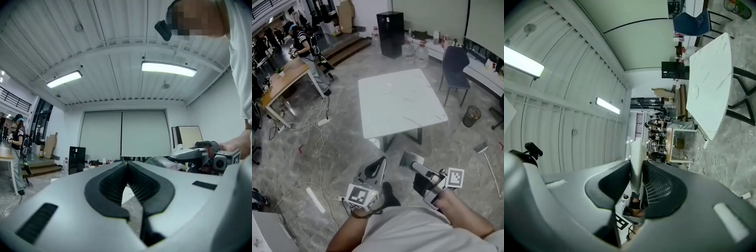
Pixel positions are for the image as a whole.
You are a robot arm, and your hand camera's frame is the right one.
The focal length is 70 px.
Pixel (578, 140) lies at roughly 1781 millimetres from the camera.
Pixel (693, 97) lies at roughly 689 millimetres from the camera.
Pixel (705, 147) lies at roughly 1226 millimetres from the camera.
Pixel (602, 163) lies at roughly 2688 millimetres from the camera.
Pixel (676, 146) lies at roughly 2963 millimetres from the camera.
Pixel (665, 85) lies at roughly 3393 millimetres from the camera.
